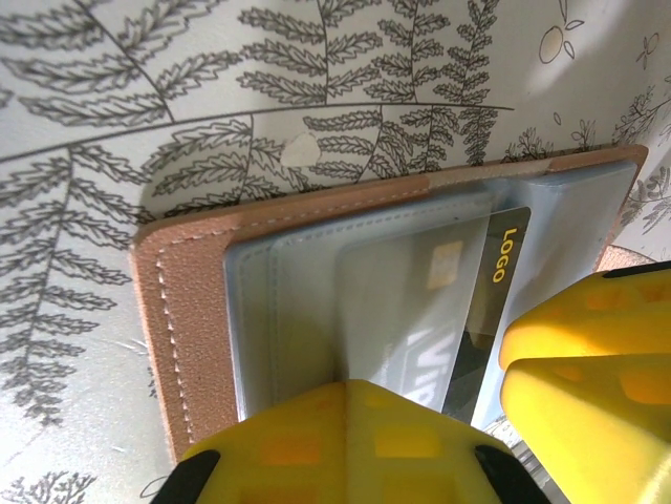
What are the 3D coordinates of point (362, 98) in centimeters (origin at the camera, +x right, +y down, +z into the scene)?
(0.4, -2.7, 7.1)

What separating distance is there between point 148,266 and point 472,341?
9.1cm

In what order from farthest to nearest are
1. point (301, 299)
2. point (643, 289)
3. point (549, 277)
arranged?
point (549, 277)
point (643, 289)
point (301, 299)

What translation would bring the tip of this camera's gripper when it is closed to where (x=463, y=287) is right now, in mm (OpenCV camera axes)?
(30, -26, 10)

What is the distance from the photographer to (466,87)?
84 mm

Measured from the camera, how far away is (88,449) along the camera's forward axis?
0.235 feet

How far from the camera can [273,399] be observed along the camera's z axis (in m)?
0.083

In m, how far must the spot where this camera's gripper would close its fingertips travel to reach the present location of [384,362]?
0.013

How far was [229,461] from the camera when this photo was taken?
61 mm

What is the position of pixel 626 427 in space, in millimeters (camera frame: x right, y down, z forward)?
(53, 32, 74)

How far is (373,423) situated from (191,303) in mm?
37

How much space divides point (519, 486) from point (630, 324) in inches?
2.78

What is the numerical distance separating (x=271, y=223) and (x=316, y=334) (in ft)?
0.085

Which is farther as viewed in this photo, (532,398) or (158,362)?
(532,398)

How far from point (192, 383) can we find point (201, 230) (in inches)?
1.17

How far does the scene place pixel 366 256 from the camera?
0.081 m

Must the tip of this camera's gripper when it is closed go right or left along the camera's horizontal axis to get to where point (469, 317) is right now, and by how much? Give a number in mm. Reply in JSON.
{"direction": "right", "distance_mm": 34}

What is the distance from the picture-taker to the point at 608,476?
7.9cm

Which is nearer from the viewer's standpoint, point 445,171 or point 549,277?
point 445,171

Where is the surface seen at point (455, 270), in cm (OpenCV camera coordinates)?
(2.8, 0.4, 9.9)

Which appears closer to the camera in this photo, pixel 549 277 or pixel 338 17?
pixel 338 17

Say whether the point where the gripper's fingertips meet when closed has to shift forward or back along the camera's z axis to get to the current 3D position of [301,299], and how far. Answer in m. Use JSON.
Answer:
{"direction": "back", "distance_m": 0.018}

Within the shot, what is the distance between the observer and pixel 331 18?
62 mm

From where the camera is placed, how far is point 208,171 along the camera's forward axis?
0.062 meters

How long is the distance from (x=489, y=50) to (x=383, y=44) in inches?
1.11

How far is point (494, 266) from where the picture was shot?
0.357 feet

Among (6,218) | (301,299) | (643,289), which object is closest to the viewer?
(6,218)
